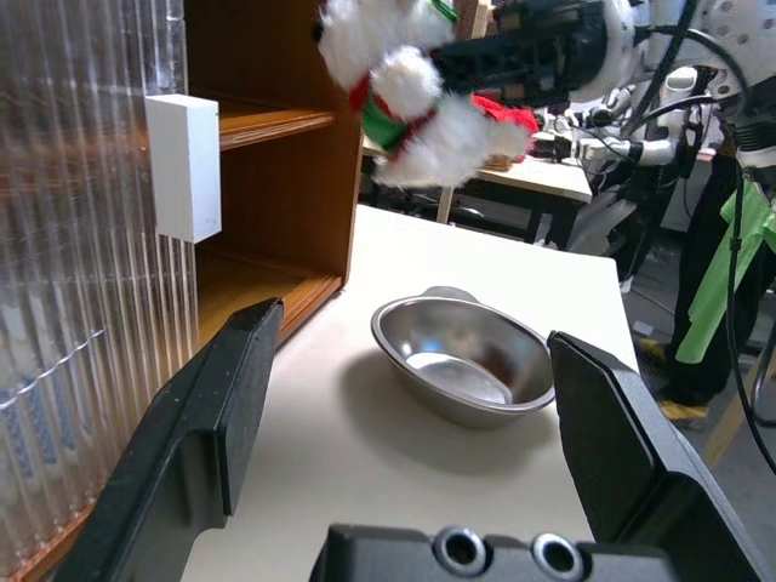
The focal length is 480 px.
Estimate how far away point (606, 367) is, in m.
0.09
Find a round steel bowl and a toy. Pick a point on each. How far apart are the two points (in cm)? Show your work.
Round steel bowl: at (473, 363), depth ≈ 41.6 cm
Toy: at (438, 133), depth ≈ 24.5 cm
Difference in the image plane ≈ 15.1 cm
Depth difference = 41.6 - 24.5 = 17.1 cm
Distance = √(difference in the image plane² + depth difference²) = √(15.1² + 17.1²) = 22.8 cm
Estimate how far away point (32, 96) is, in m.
0.15
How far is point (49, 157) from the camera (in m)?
0.16
